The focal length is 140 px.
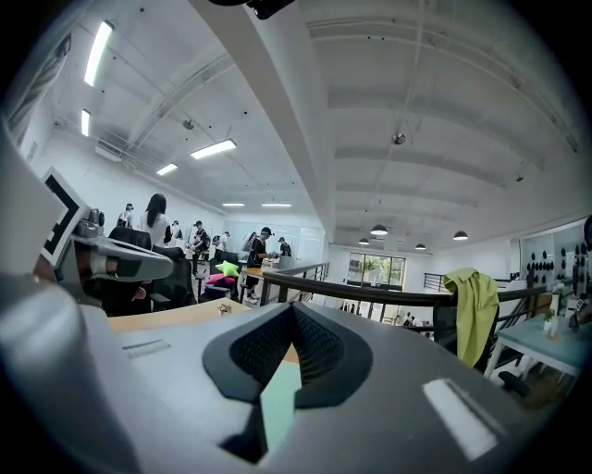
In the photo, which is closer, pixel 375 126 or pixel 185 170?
pixel 375 126

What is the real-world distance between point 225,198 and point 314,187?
5.55m

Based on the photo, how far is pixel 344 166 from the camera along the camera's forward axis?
3375 mm

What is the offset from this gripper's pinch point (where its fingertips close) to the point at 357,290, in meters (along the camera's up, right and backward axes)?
(-0.297, 0.392, -0.676)

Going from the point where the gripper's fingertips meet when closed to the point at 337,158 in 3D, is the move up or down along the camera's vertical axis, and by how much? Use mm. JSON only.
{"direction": "up", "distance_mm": 1926}

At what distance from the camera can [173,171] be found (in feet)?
12.69

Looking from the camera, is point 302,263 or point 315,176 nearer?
point 315,176

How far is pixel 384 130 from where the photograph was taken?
204.0cm

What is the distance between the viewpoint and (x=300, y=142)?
3.710ft

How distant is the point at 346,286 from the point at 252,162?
412.9 cm

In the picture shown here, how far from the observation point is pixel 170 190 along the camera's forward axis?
3.93 metres

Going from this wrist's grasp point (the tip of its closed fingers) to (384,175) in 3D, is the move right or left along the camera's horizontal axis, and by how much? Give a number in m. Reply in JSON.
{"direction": "right", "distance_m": 2.481}

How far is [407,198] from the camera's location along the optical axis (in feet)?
12.86

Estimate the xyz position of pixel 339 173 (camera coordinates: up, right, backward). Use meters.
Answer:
(1.716, 1.282, -3.702)

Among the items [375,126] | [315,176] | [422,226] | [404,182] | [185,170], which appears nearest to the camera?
[315,176]

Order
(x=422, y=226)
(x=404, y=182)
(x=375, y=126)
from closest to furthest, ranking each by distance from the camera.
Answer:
(x=375, y=126) < (x=404, y=182) < (x=422, y=226)

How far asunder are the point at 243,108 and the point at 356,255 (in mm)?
6715

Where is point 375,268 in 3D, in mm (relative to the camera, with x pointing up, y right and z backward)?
(-1660, 3747, -5898)

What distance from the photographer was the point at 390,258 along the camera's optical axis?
19.256 ft

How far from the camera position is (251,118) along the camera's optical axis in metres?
2.26

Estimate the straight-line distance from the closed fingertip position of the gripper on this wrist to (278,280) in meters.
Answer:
0.87

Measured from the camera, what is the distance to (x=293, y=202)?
5981 mm

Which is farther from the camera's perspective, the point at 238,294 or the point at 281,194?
the point at 281,194

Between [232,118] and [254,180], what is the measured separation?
103.21 inches

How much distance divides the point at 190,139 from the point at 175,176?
2.23 metres

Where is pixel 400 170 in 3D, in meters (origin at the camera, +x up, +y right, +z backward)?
(1.648, 2.756, -2.965)

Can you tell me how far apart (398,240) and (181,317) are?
7.66m
